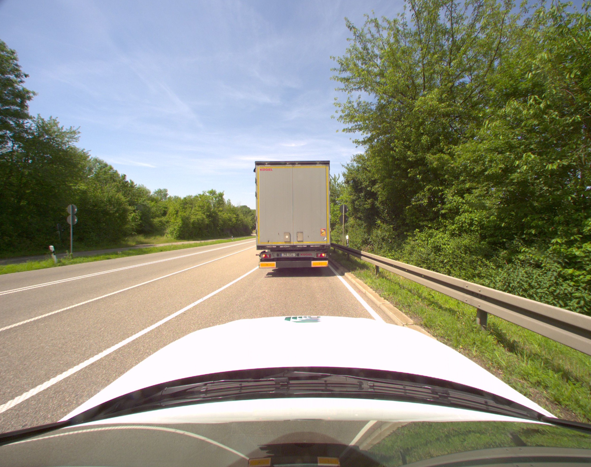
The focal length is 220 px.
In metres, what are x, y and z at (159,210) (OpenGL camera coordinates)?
(-40.93, 6.17, -64.82)

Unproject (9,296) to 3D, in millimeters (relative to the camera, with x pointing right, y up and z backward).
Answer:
(-7426, -1624, -5669)

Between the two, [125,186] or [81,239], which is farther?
[125,186]

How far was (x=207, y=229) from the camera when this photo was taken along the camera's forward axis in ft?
173

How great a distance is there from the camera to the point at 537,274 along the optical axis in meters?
4.40

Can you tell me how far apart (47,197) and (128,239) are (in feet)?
45.8

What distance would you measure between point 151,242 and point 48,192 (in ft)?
60.1

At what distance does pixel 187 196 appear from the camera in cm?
7324

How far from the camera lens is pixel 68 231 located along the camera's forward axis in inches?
755

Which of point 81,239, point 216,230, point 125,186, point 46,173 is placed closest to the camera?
point 46,173

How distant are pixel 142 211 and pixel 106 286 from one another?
42860 mm

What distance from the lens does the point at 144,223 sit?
138 ft

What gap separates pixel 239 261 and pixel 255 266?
1956 mm

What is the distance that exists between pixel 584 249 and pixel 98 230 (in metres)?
33.4

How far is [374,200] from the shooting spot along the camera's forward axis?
552 inches

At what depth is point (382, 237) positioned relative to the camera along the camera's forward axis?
13076mm

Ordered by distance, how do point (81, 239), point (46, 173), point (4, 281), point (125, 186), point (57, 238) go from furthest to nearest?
point (125, 186)
point (81, 239)
point (57, 238)
point (46, 173)
point (4, 281)

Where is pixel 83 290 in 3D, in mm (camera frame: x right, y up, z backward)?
(-5999, -1594, -6139)

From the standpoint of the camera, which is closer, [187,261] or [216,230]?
[187,261]

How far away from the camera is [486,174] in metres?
4.68

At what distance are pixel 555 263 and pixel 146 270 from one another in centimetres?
1290

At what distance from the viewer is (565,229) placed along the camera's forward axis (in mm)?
4802

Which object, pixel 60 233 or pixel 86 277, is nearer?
pixel 86 277
